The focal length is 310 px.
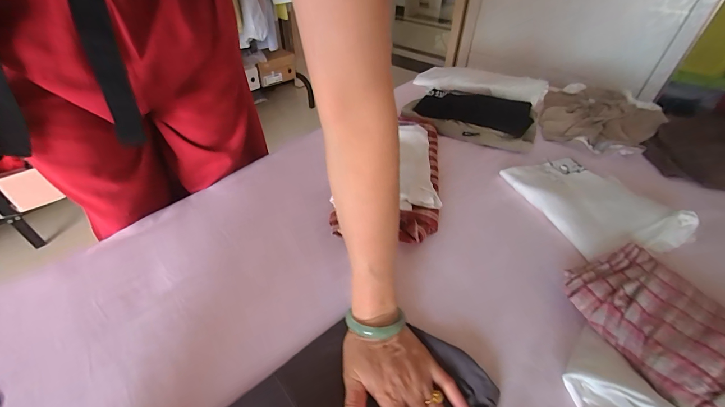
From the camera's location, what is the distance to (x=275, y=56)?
164.3 cm

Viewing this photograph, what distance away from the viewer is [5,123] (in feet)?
1.192

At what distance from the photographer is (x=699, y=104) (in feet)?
4.359

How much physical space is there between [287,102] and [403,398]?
198.3 centimetres

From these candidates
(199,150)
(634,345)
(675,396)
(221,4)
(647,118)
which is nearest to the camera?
(675,396)

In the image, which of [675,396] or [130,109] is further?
[130,109]

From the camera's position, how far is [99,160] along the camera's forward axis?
444 mm

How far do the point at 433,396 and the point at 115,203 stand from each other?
49.4cm

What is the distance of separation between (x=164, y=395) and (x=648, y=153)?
3.130ft

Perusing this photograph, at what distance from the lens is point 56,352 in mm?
344

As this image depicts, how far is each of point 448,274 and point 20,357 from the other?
1.658 ft

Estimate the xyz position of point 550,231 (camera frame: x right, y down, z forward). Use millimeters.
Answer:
(299, 45, 501)

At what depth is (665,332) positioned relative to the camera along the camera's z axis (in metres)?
0.332

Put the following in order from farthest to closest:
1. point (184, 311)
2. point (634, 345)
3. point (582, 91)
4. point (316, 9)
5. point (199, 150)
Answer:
point (582, 91) → point (199, 150) → point (184, 311) → point (634, 345) → point (316, 9)

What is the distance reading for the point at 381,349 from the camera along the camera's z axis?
32.8cm

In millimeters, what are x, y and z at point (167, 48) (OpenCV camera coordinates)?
(-258, -205, 416)

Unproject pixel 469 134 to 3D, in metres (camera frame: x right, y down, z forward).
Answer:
(0.234, -0.150, 0.685)

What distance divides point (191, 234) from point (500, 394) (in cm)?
45.1

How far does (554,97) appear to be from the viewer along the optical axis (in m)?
0.865

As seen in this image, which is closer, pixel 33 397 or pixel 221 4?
pixel 33 397

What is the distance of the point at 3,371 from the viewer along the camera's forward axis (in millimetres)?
329

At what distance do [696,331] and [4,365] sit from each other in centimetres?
73.0

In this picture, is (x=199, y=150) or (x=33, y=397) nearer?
(x=33, y=397)
